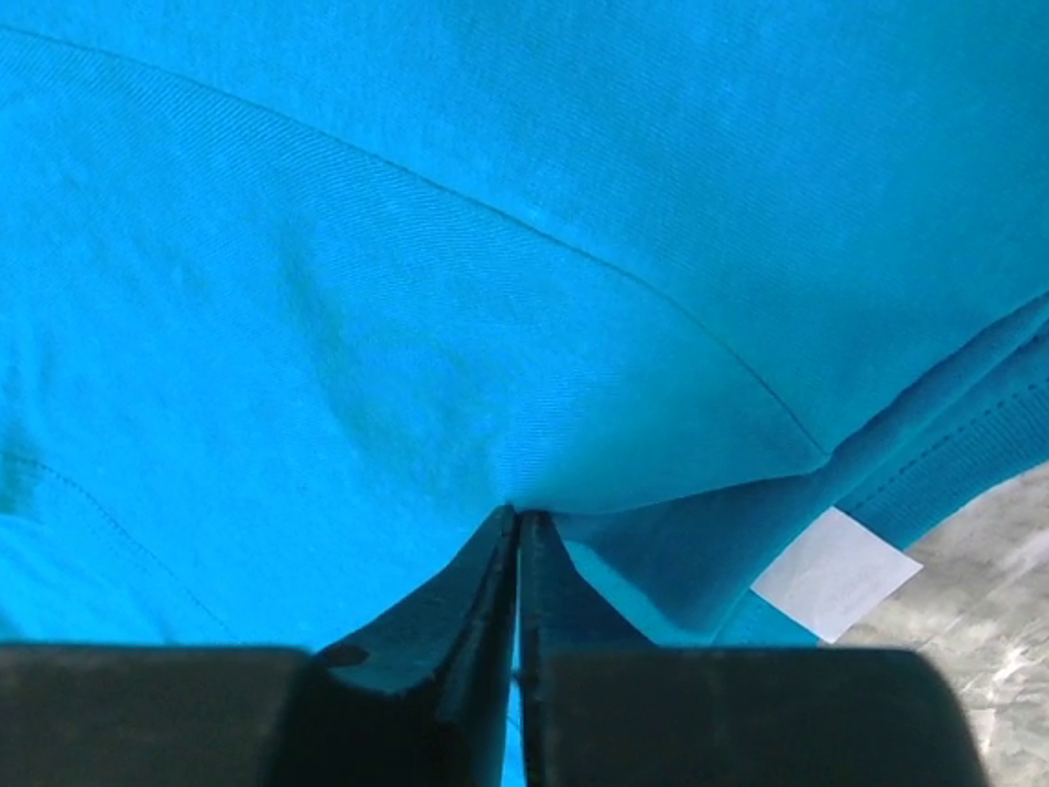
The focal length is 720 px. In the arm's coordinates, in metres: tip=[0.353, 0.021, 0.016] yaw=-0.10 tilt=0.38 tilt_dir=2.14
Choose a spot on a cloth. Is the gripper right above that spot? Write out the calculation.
Cloth: pixel (317, 282)
Spot straight below the gripper: (521, 521)
Error right in the picture ~ -0.037 m
Error up in the picture ~ 0.050 m
Picture right, in the arm's axes = (cos(yaw), sin(yaw)) = (cos(-0.10), sin(-0.10)) = (0.995, -0.100)
Picture up, in the arm's axes = (-sin(yaw), cos(yaw)) = (0.100, 0.995)
Move = error right * picture right + error up * picture up = -0.037 * (0.995, -0.100) + 0.050 * (0.100, 0.995) = (-0.032, 0.053) m
Target = tip + move = (0.353, 0.021) + (-0.032, 0.053) = (0.321, 0.074) m
Length of the move = sqrt((-0.032)**2 + 0.053**2) = 0.062 m
Lined up (within 0.02 m)? 0.062 >= 0.02, so no
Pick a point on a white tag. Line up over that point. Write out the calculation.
White tag: pixel (837, 571)
Spot straight below the gripper: (521, 521)
Error right in the picture ~ 0.061 m
Error up in the picture ~ 0.003 m
Picture right, in the arm's axes = (cos(yaw), sin(yaw)) = (cos(-0.10), sin(-0.10)) = (0.995, -0.100)
Picture up, in the arm's axes = (-sin(yaw), cos(yaw)) = (0.100, 0.995)
Move = error right * picture right + error up * picture up = 0.061 * (0.995, -0.100) + 0.003 * (0.100, 0.995) = (0.061, -0.003) m
Target = tip + move = (0.353, 0.021) + (0.061, -0.003) = (0.414, 0.018) m
Length of the move = sqrt(0.061**2 + (-0.003)**2) = 0.061 m
Lined up already (within 0.02 m)? 0.061 >= 0.02, so no
